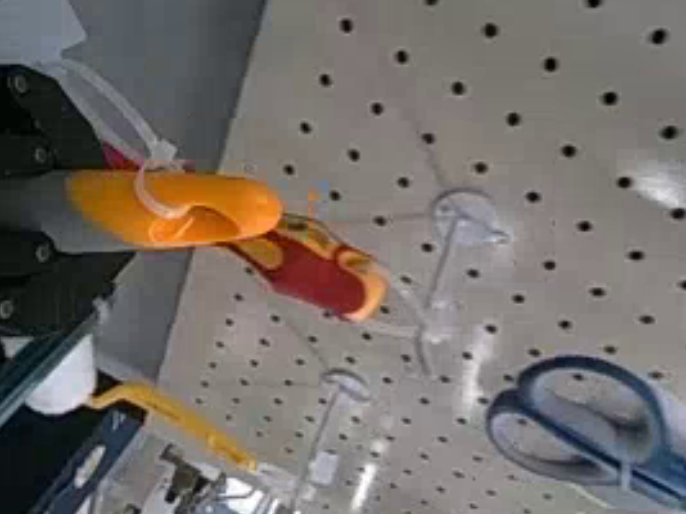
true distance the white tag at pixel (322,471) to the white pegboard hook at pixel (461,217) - 29 centimeters
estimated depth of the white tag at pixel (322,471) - 47 centimeters
